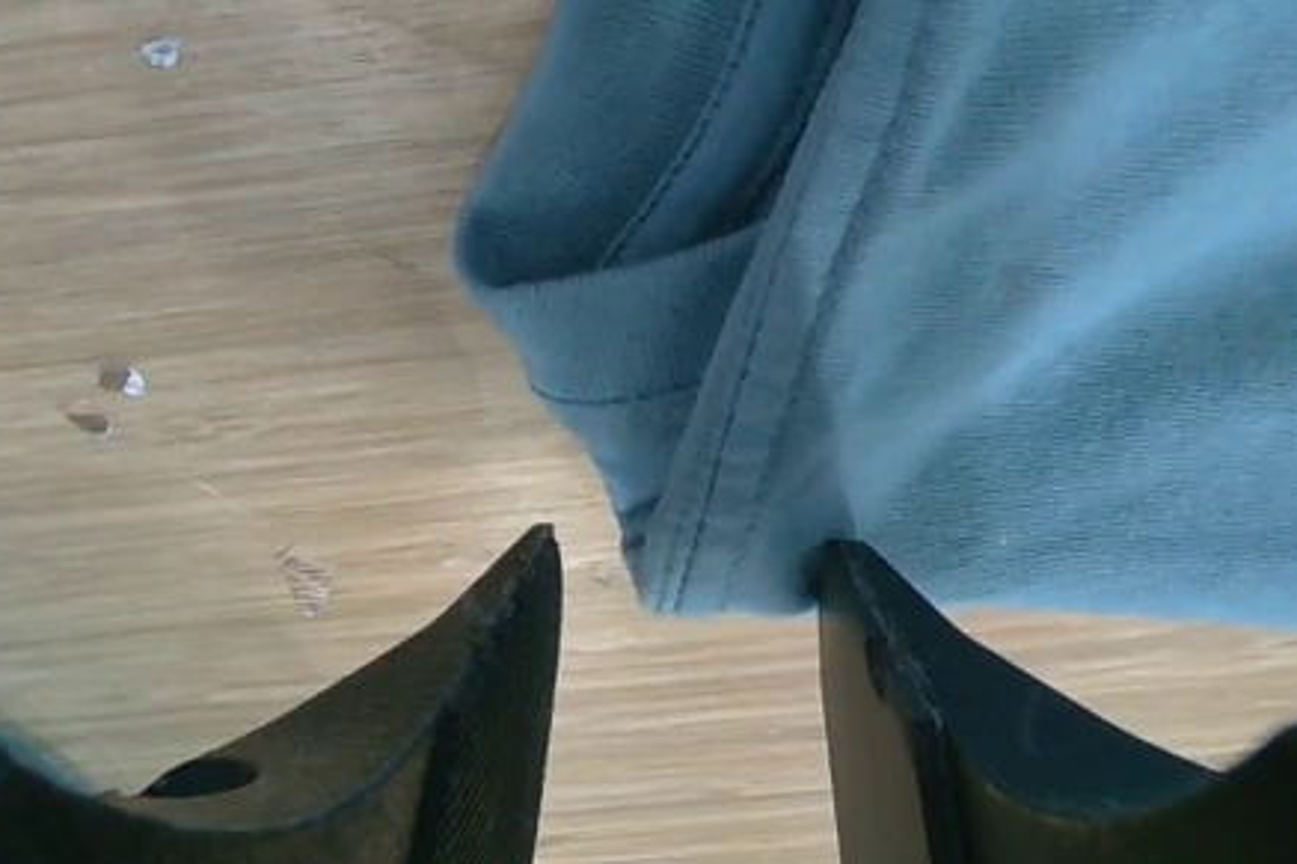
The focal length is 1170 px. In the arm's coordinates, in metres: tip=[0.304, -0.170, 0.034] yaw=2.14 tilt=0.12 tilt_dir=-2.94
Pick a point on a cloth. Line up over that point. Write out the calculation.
Cloth: pixel (1081, 164)
Where the gripper would land: (697, 553)
Offset right in the picture ≈ 0.036 m
Offset up in the picture ≈ 0.058 m
Picture right, in the arm's axes = (cos(yaw), sin(yaw)) = (cos(2.14), sin(2.14)) = (-0.539, 0.842)
Picture up, in the arm's axes = (-sin(yaw), cos(yaw)) = (-0.842, -0.539)
Move = offset right × picture right + offset up × picture up = 0.036 × (-0.539, 0.842) + 0.058 × (-0.842, -0.539) = (-0.068, -0.001) m
Target = tip + move = (0.304, -0.170) + (-0.068, -0.001) = (0.236, -0.171) m
Length of the move = √((-0.068)² + (-0.001)²) = 0.068 m
Already lined up (within 0.02 m)? 0.068 ≥ 0.02, so no
